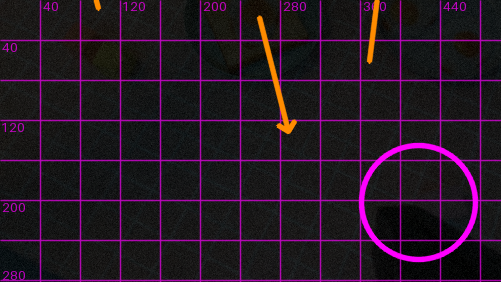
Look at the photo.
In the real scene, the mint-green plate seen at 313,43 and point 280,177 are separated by 19 cm, point to point.
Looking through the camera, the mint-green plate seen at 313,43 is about 48 cm away.
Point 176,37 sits 50 cm from the camera.
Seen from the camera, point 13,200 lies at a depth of 43 cm.
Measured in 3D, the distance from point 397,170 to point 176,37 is 35 cm.
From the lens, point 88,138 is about 46 cm away.
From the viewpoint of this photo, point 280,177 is 44 cm away.
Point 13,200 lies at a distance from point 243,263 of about 29 cm.
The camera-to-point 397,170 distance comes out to 44 cm.
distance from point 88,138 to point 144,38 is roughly 16 cm
